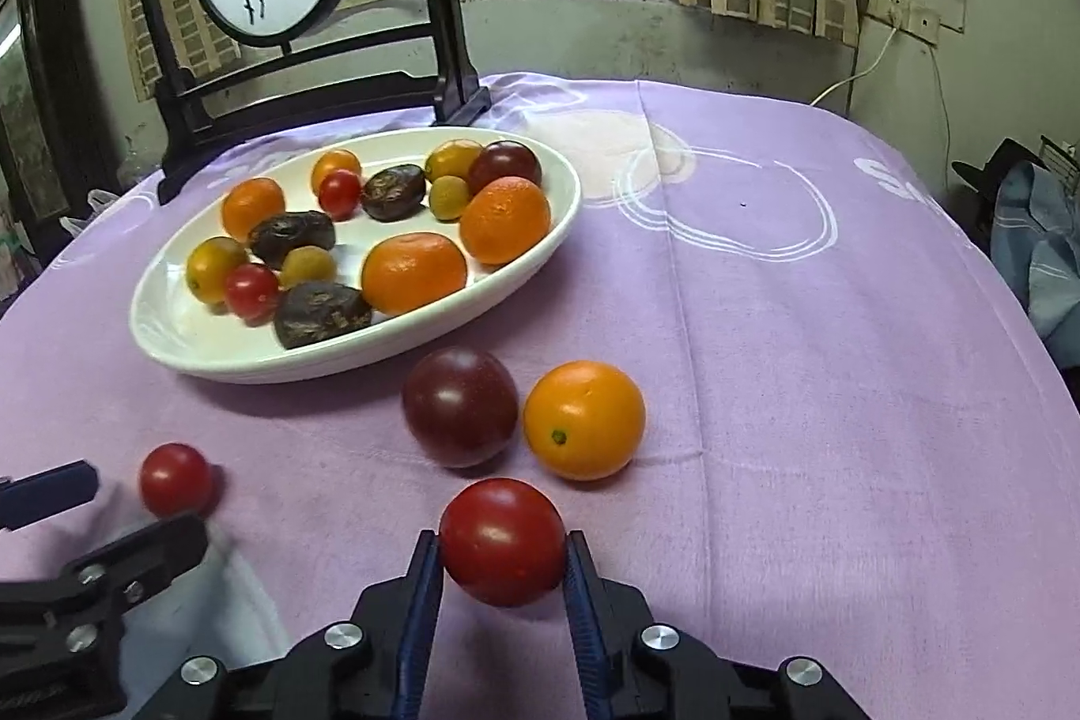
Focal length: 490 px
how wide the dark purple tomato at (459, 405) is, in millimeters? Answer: 36mm
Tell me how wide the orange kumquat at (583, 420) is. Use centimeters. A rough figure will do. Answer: 4cm
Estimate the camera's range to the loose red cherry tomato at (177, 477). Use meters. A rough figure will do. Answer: 0.14m
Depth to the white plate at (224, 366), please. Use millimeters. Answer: 156mm
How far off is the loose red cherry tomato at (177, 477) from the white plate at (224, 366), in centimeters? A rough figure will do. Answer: 4cm
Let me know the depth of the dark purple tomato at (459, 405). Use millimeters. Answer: 145mm
